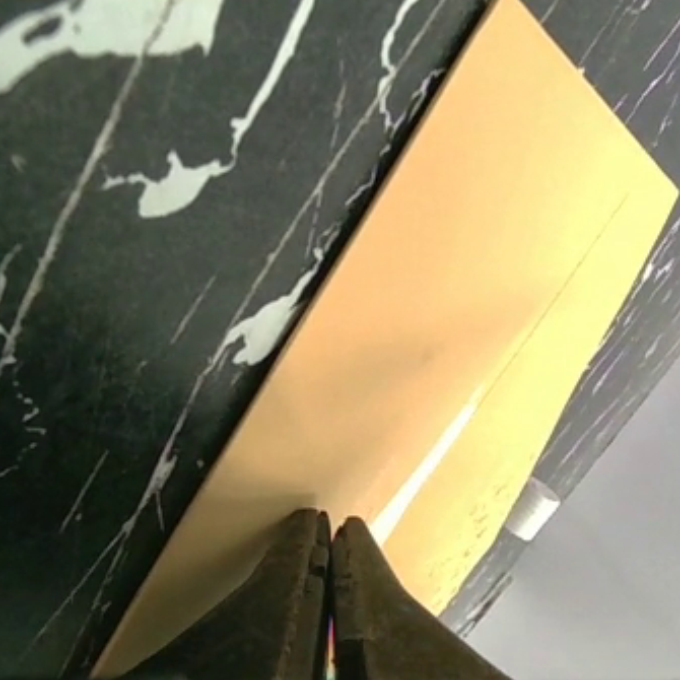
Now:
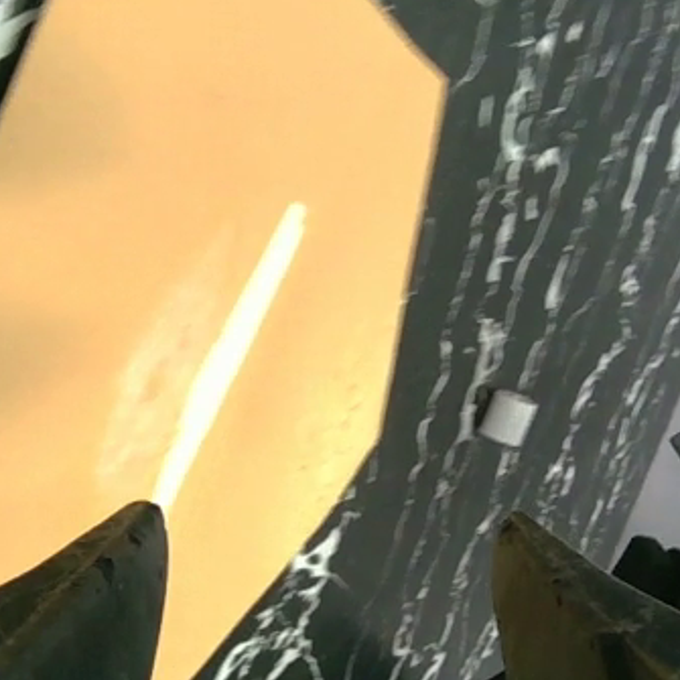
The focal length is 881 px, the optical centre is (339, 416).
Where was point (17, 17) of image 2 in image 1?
[296, 303]
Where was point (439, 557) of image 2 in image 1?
hidden
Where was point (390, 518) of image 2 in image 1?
hidden
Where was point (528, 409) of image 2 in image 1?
[549, 502]
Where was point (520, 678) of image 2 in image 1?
on the gripper
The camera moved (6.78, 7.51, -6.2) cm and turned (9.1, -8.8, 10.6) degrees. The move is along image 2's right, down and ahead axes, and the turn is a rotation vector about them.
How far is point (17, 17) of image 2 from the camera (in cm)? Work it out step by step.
Match in image 1: (296, 303)
Lens distortion: small
Corrected for the turn = (296, 303) rotated by (-9.1, 8.8, -10.6) degrees = (424, 440)
Parallax in y = 440 - 17 = 423 px
Pixels from centre = 440 - 416 = 24 px
Depth = (focal length * move down - pixels from centre * move ahead) / parallax = (881 * 7.51 - 24 * (-6.2)) / 423 = (6616.31 - (-148.8)) / 423 = 6765.11 / 423 = 16.0 cm
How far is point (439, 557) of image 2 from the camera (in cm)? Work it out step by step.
Match in image 1: hidden, so can't triangulate
Estimated depth ~ 44.8 cm
